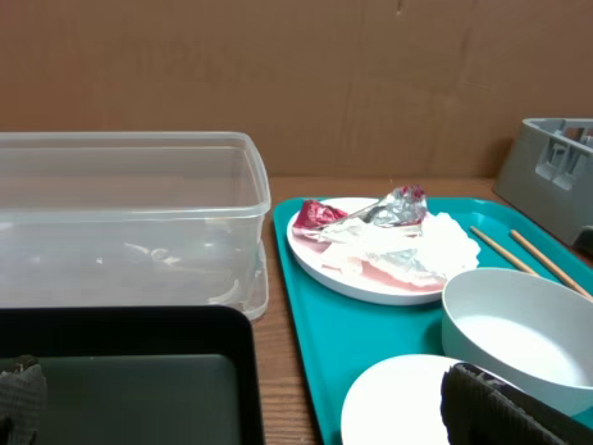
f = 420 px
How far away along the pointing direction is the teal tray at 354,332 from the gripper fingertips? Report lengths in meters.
0.197 m

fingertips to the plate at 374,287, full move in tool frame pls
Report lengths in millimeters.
right 110 mm / down 127 mm / forward 229 mm

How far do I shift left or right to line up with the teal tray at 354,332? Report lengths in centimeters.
right 8.8 cm

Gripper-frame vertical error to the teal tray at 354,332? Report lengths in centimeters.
down 15.0 cm

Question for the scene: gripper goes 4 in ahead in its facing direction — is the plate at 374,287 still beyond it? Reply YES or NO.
YES

